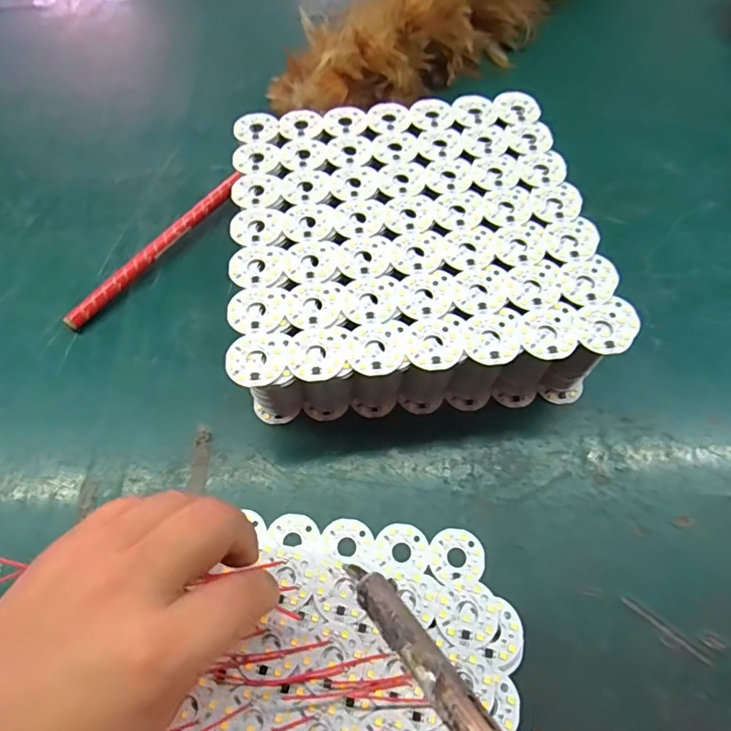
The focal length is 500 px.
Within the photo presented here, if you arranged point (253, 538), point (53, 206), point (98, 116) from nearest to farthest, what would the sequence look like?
point (253, 538), point (53, 206), point (98, 116)

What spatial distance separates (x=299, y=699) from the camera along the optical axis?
0.231 m

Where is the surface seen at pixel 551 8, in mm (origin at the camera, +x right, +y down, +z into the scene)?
(206, -396, 557)

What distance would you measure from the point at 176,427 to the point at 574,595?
25.2 centimetres

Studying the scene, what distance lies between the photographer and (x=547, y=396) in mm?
329

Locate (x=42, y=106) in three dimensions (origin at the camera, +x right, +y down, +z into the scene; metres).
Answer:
(-0.301, -0.241, 0.468)

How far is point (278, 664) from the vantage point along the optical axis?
0.238 meters

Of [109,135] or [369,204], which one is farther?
[109,135]

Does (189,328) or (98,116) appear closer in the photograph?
(189,328)

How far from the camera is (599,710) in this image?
251 millimetres

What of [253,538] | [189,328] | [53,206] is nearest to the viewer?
[253,538]

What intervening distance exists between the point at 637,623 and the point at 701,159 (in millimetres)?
393

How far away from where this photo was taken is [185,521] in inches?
7.59

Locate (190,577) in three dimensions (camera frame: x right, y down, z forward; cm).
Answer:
(-6.6, 8.0, 18.9)

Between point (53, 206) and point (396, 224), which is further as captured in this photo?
point (53, 206)

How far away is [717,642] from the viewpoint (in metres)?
0.262

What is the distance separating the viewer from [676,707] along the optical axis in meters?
0.249

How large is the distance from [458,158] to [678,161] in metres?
0.240

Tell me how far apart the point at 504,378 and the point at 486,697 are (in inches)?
6.66

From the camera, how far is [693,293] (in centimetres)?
36.8

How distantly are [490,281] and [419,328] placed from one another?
2.07 inches

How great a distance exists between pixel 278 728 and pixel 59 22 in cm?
66.7

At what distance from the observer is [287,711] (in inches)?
9.02
